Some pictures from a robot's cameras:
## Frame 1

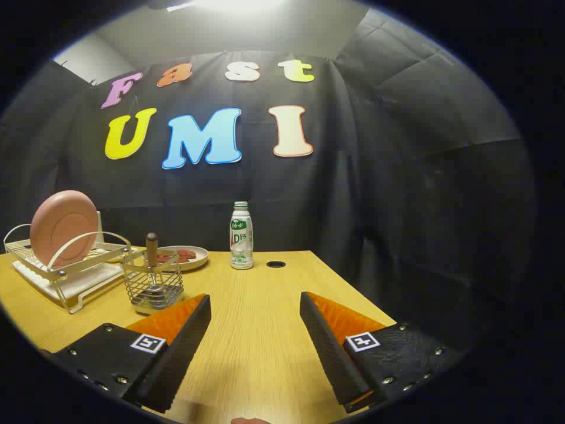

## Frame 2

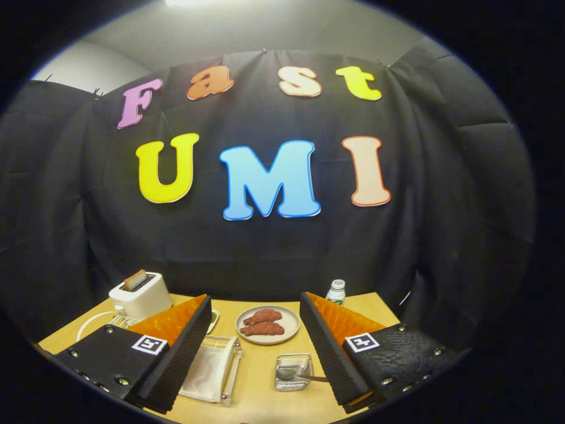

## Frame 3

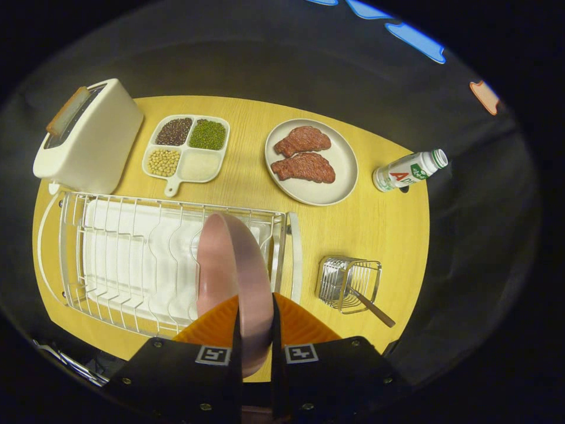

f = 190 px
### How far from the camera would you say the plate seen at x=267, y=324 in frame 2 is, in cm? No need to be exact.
approximately 51 cm

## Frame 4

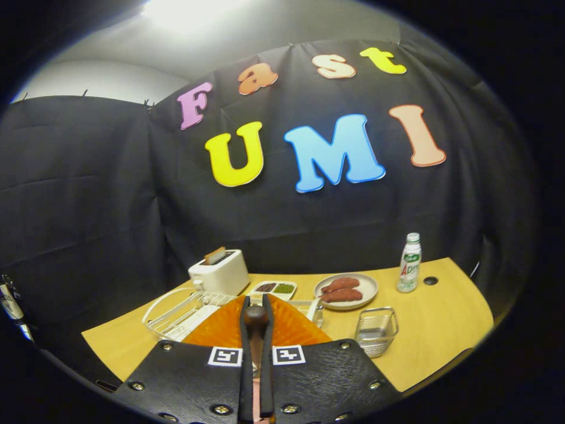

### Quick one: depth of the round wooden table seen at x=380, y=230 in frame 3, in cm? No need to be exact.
approximately 42 cm

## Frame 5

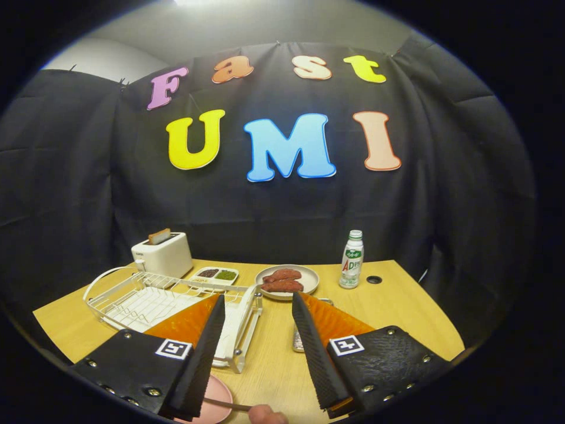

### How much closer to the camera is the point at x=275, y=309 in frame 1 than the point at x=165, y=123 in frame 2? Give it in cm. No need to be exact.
36 cm

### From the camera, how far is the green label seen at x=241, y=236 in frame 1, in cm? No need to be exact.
approximately 49 cm

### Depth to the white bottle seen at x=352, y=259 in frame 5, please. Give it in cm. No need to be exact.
approximately 52 cm

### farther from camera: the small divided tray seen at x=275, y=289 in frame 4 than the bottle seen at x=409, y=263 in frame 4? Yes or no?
yes

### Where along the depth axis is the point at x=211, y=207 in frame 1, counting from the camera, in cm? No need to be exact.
approximately 70 cm

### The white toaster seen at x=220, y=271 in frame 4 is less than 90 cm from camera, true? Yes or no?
yes

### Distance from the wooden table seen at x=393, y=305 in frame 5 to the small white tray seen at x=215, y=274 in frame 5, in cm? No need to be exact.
approximately 58 cm

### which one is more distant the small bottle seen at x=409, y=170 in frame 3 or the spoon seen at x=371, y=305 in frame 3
the small bottle

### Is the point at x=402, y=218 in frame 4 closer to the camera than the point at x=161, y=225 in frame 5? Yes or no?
yes

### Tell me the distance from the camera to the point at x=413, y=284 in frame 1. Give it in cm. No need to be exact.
approximately 51 cm

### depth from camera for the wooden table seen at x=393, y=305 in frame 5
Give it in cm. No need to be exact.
approximately 41 cm

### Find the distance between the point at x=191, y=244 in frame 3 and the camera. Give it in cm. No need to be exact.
approximately 29 cm

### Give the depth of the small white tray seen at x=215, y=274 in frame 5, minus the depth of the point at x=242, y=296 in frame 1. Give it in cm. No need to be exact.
30 cm

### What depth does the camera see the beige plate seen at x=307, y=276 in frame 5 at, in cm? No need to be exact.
approximately 62 cm

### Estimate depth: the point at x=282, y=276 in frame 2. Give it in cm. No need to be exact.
approximately 69 cm

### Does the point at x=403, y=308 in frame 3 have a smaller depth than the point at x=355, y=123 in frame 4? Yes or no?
yes

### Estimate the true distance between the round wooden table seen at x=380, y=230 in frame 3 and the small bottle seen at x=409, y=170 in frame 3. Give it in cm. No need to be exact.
approximately 18 cm

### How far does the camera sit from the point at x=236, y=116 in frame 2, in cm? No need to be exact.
approximately 64 cm

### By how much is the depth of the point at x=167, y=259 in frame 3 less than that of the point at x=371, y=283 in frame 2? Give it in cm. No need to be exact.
44 cm

